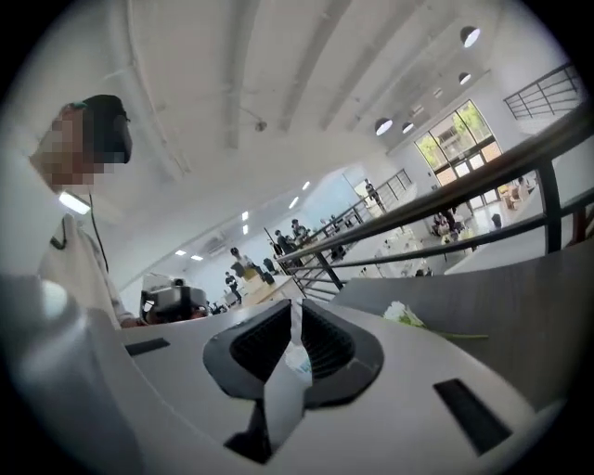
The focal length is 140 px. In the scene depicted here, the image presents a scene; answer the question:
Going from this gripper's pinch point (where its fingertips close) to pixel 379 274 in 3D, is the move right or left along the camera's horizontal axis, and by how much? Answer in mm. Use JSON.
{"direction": "right", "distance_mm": 1916}

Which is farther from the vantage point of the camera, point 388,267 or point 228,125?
point 388,267

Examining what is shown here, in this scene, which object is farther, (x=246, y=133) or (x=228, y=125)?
(x=246, y=133)

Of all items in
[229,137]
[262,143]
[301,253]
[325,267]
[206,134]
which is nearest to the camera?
[325,267]

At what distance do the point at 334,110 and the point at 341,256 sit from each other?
3.782 meters

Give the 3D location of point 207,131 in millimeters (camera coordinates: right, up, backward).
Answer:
(-1519, 1718, -1830)

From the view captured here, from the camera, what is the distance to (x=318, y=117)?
314.3 centimetres

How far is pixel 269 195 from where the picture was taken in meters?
2.741

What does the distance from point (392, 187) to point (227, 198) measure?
17.073 ft

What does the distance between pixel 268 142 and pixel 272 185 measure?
1154 mm

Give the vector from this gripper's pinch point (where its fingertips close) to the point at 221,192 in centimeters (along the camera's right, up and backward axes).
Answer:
(-141.2, 80.6, -228.5)

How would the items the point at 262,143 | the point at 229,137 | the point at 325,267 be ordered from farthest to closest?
the point at 262,143 → the point at 229,137 → the point at 325,267

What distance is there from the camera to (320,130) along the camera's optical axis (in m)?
3.608

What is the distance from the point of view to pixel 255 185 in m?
2.661

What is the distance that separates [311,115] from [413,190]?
4608 millimetres

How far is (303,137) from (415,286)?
3.990 metres

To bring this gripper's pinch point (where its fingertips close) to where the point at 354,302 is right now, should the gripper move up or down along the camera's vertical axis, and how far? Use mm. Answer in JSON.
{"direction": "down", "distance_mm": 271}

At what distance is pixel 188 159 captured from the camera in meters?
1.963

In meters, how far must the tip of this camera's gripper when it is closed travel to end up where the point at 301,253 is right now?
1.383

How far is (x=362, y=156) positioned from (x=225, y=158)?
13.408 feet

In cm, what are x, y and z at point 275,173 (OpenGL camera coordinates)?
(-47.5, 126.0, -286.2)

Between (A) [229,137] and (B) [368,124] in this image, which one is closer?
(A) [229,137]

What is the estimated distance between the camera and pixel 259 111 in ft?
6.972

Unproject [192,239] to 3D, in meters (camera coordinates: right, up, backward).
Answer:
(-1.812, -0.122, -2.107)

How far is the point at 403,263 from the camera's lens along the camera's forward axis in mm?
3203

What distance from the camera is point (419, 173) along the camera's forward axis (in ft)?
14.117

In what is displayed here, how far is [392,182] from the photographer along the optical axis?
14.668 feet
